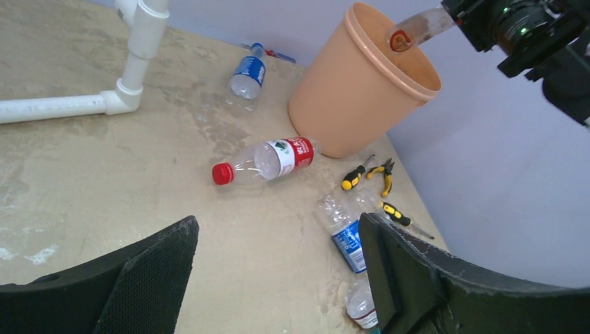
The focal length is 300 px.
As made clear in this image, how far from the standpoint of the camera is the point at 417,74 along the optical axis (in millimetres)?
643

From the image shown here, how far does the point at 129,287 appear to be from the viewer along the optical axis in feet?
0.27

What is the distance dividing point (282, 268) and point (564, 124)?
2.150ft

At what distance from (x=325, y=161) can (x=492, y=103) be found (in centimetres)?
44.6

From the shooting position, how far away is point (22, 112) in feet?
1.14

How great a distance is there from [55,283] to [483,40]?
1.710 ft

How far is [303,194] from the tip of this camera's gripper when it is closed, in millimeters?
423

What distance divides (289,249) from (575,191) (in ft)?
1.98

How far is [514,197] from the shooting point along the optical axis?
694 mm

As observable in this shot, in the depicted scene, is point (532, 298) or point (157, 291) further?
point (157, 291)

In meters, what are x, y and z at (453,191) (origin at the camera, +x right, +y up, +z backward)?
(0.416, -0.063, -0.801)

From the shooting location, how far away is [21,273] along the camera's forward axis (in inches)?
11.51

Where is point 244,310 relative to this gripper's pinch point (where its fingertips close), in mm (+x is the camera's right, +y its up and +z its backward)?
(-64, -163, -246)

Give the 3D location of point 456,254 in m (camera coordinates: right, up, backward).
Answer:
(0.421, -0.229, -0.794)

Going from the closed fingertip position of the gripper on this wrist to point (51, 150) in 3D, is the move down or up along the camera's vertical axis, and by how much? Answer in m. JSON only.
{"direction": "up", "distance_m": 0.046}

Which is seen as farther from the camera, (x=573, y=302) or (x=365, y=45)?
(x=365, y=45)

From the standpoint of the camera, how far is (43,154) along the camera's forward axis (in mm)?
358

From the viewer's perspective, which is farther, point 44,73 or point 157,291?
point 44,73

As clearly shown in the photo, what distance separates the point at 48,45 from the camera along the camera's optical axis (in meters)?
0.44

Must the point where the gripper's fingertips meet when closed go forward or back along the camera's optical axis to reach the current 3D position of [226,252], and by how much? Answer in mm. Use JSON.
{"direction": "forward", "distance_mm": 274}

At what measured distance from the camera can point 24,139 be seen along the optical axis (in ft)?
1.16

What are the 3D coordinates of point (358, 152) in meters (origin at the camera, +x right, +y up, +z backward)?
(0.138, 0.037, -0.691)

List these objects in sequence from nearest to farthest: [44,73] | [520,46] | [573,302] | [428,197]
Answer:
[573,302]
[520,46]
[44,73]
[428,197]

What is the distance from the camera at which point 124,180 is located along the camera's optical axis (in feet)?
1.30

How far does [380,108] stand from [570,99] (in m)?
0.27

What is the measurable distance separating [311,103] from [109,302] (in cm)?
55.6

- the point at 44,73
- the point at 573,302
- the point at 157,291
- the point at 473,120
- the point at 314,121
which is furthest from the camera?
the point at 473,120
